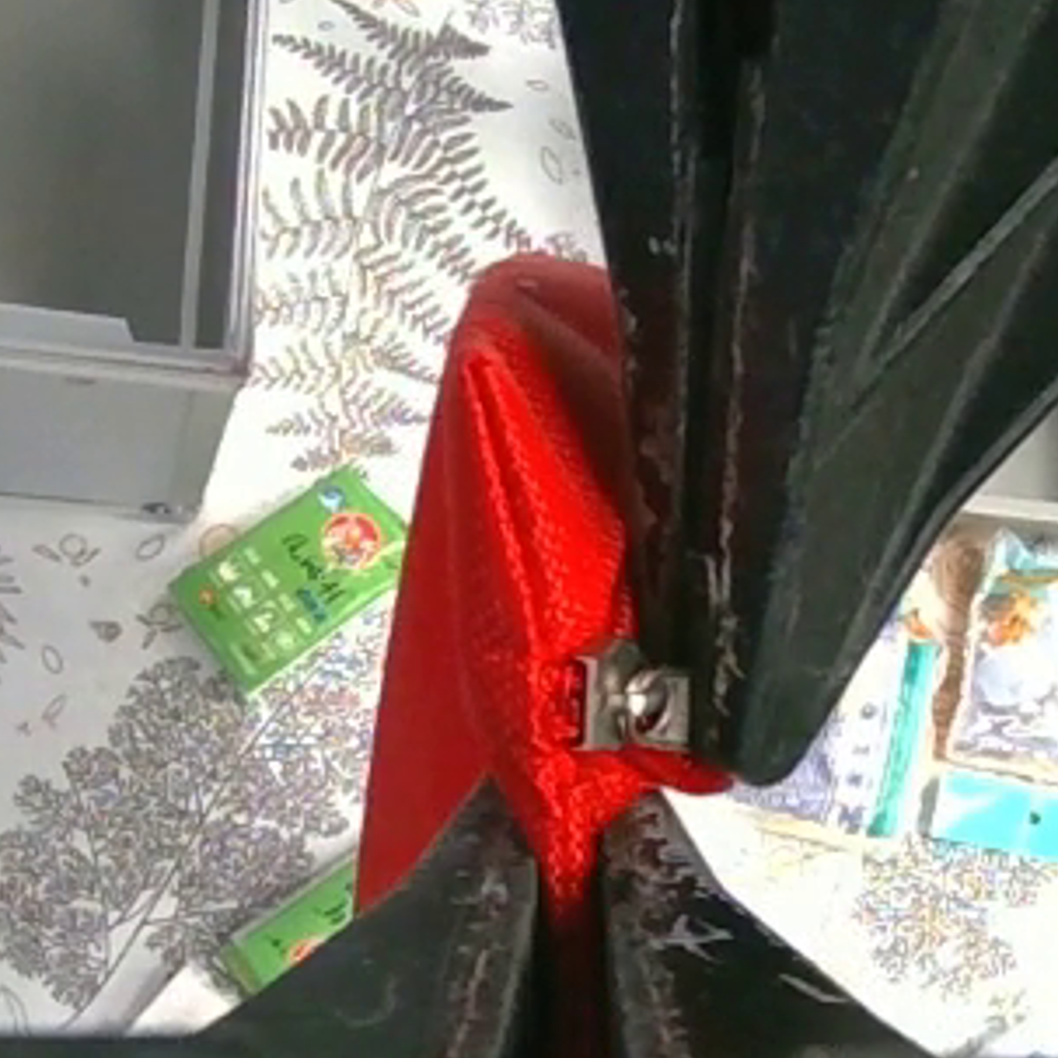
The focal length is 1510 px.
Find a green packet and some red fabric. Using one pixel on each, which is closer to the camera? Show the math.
Green packet: pixel (291, 581), depth ≈ 38.8 cm
Red fabric: pixel (515, 605), depth ≈ 12.1 cm
Compare the depths: 12.1 < 38.8
Answer: red fabric
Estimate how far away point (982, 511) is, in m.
0.451
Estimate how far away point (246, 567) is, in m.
0.385
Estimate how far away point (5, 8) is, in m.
0.409
